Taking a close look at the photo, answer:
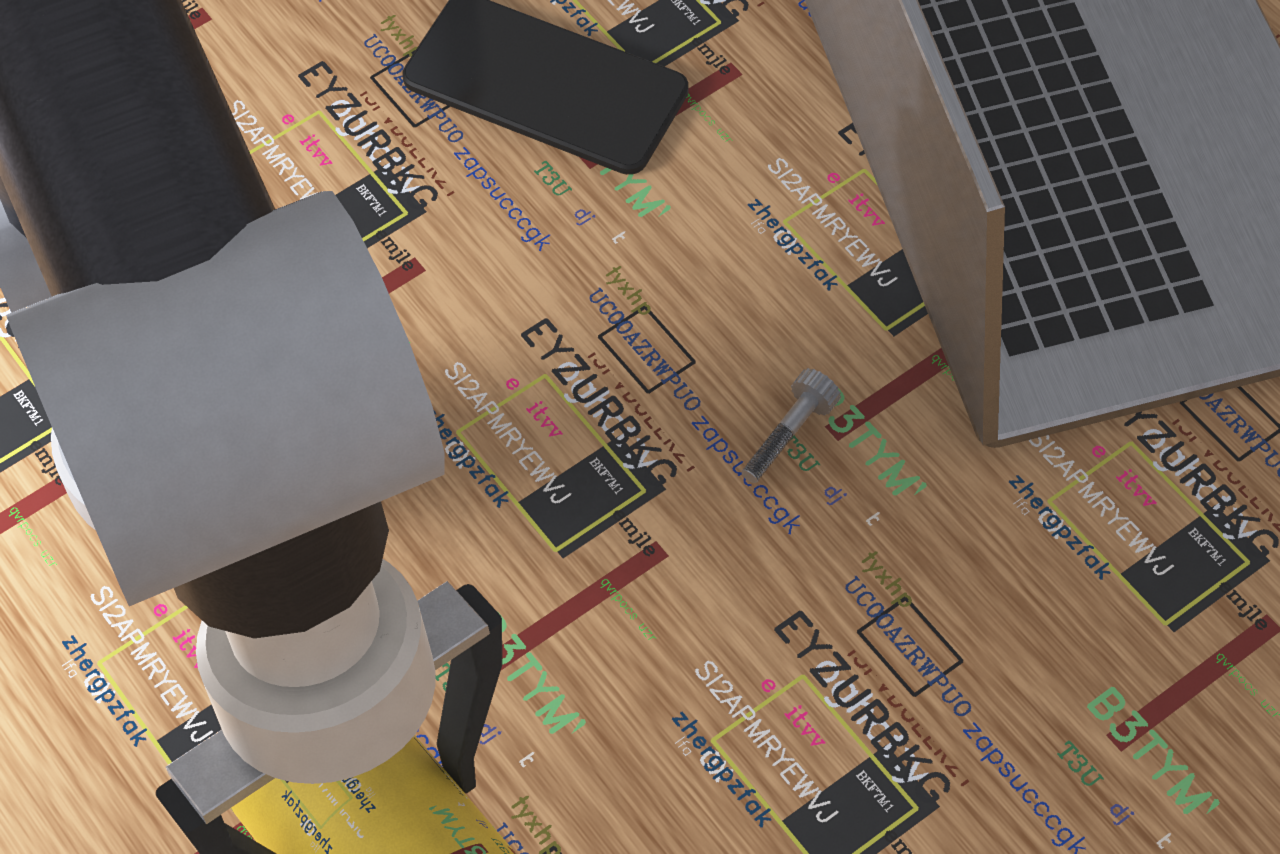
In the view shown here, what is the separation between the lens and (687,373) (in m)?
1.31

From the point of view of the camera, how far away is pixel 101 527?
65.3 cm

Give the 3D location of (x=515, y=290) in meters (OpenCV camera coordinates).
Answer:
(-0.065, -0.072, 1.339)

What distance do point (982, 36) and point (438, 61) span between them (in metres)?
0.30

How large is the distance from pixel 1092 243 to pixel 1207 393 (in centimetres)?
10.1

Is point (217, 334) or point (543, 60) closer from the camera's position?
point (217, 334)

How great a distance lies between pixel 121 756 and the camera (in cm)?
121.2

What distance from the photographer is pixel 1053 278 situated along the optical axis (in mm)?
1323

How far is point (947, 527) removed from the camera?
1266 millimetres

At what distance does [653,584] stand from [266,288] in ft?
1.99

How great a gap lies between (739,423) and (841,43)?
0.700ft

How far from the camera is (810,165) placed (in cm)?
137.5

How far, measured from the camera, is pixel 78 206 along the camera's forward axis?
0.68m

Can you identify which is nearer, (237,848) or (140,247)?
(140,247)

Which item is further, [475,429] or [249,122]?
[249,122]

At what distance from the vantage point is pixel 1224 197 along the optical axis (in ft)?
4.42

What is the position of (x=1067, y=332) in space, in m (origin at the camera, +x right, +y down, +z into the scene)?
(0.219, -0.048, 1.305)
